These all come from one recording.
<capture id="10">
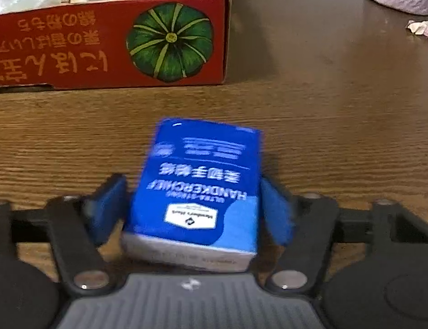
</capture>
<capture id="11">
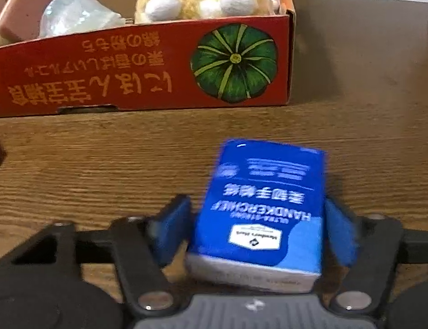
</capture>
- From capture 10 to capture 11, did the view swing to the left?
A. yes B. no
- A. yes
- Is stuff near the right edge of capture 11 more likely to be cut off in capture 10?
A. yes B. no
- B. no
